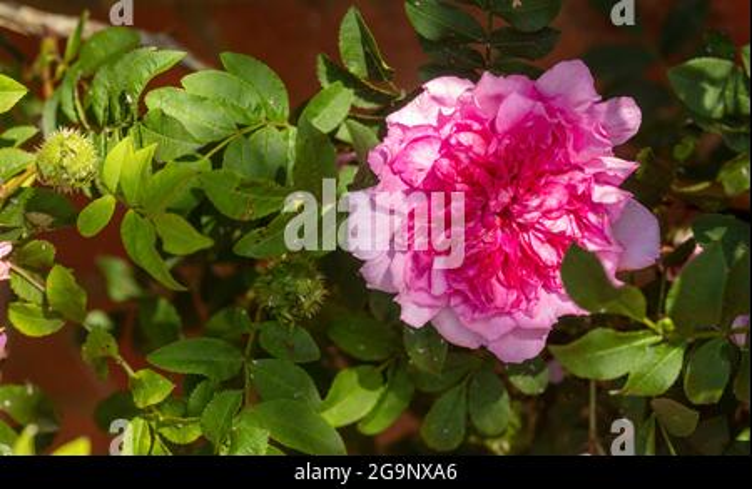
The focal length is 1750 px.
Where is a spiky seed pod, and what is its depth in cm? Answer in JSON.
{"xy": [291, 289], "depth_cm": 49.5}
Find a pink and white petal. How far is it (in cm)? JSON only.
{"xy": [637, 236], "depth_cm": 47.1}
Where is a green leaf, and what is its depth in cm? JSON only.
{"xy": [605, 352], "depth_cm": 45.4}
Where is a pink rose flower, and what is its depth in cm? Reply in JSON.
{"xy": [507, 204], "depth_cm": 47.0}
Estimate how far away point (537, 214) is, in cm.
46.7
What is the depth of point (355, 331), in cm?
51.9
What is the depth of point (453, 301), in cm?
47.4
